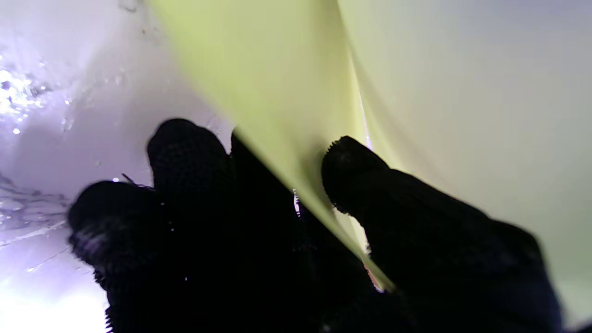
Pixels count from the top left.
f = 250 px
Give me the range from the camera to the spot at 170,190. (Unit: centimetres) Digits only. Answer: 7.8
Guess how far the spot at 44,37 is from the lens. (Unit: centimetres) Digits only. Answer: 8.0
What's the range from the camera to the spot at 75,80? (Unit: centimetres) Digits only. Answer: 8.9
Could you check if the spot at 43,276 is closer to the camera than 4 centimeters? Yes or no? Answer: no
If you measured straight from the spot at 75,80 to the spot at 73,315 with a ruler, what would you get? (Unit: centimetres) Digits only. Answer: 9.8
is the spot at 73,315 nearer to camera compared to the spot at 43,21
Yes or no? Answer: no
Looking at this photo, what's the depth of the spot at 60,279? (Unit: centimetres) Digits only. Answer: 10.0
